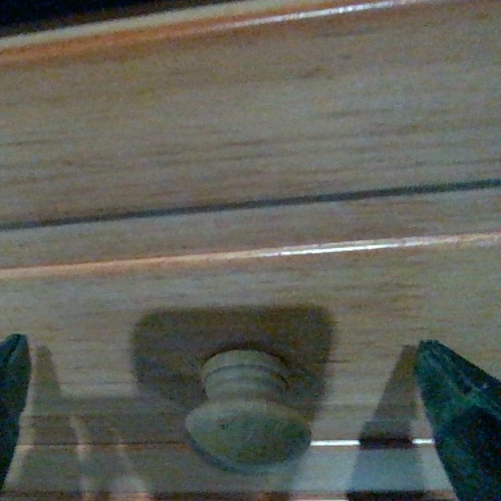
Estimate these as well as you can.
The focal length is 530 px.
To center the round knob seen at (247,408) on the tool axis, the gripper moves 0.5 cm to the right and 0.5 cm down.
